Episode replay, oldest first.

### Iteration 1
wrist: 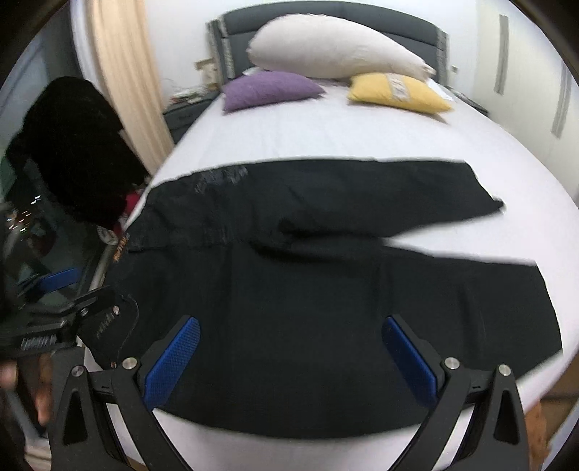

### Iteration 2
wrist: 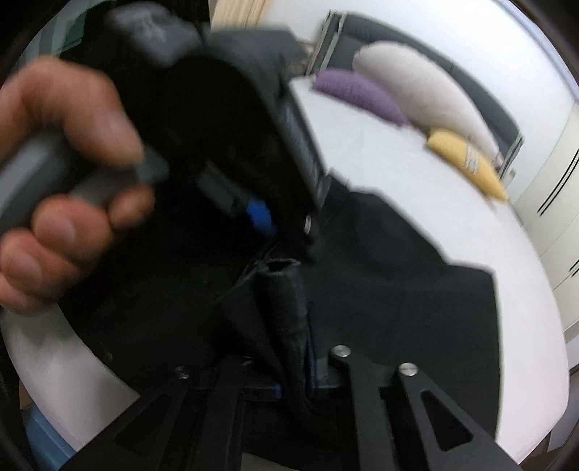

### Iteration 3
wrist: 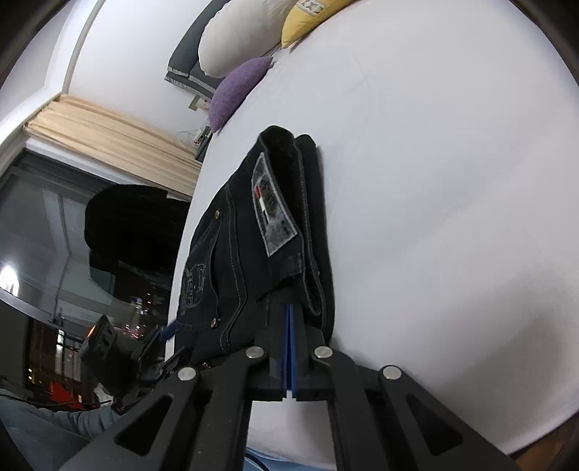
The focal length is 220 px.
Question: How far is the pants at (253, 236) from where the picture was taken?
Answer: around 18.3 cm

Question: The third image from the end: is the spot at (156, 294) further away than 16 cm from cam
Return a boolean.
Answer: true

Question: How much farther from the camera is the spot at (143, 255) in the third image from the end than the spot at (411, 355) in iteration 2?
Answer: 15.4 cm

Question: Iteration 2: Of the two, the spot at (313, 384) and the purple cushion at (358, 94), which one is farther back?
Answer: the purple cushion at (358, 94)

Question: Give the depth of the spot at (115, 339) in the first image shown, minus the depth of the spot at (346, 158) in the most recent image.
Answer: 4.7 cm

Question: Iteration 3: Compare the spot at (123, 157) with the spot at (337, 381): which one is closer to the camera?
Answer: the spot at (337, 381)

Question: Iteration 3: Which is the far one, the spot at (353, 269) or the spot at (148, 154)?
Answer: the spot at (148, 154)

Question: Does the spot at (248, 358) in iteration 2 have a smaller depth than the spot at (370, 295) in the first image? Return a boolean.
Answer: true

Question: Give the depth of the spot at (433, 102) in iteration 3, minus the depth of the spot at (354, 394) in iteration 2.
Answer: 4.8 cm

